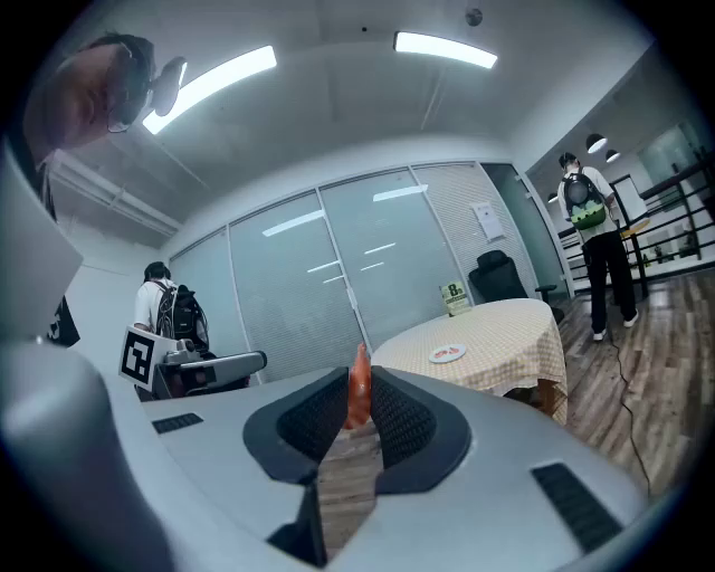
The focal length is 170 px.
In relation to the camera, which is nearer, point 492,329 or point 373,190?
point 492,329

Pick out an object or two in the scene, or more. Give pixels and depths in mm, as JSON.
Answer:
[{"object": "orange shrimp", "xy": [359, 394], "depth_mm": 101}, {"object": "small number card", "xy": [454, 296], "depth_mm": 1163}, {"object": "black office chair", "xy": [497, 278], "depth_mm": 1370}]

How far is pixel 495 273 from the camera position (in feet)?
4.55

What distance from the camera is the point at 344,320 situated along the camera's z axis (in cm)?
145.3

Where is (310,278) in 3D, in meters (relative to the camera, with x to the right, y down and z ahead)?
(-0.442, -0.049, 1.503)

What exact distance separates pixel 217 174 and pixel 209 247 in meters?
1.12

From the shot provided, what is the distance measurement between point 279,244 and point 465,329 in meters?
1.67

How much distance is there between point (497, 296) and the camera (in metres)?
1.34

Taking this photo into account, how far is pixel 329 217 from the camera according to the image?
1.61m

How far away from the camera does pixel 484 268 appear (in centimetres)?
141.1

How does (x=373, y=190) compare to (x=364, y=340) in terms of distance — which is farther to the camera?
(x=373, y=190)

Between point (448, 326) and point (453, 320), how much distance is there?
0.14 meters

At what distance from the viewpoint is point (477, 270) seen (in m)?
1.47

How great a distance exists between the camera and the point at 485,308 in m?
0.98

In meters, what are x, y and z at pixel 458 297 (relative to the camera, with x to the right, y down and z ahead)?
(0.744, 0.101, 1.147)

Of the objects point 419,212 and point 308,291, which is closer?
point 308,291

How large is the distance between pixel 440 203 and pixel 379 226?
776 millimetres

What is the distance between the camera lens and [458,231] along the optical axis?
160.7 cm
